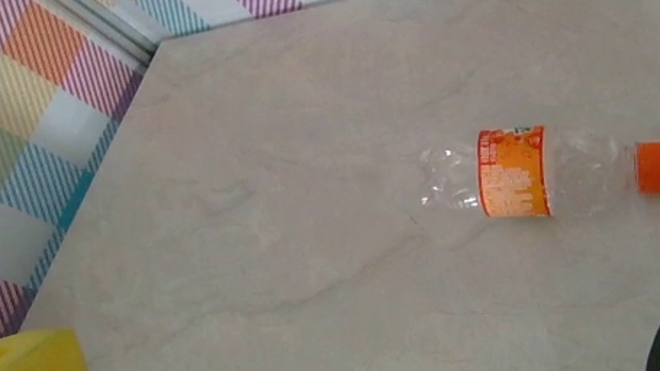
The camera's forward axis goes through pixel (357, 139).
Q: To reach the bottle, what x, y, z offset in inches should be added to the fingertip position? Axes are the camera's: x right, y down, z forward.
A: [4.3, -0.6, 10.0]
